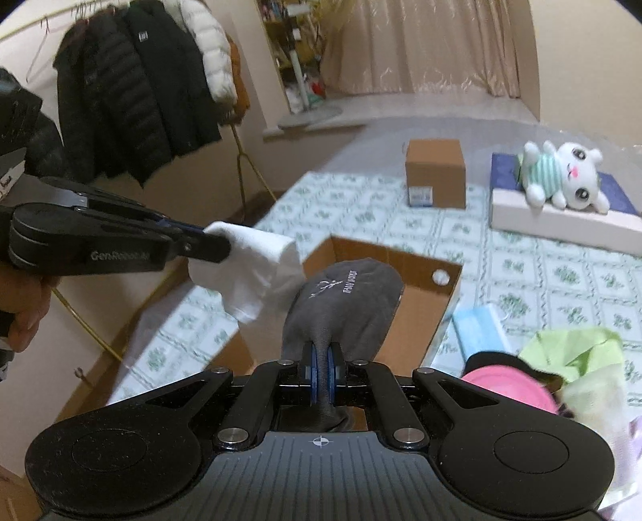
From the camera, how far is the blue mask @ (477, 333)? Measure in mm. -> 342mm or so.
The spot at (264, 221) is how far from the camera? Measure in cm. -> The spot at (264, 221) sits about 67.6cm away.
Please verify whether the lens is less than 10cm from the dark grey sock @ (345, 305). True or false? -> False
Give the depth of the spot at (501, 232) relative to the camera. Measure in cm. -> Depth: 48.1cm.
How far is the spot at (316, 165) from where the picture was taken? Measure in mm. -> I'd say 1633mm.
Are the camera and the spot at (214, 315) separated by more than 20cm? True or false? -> True
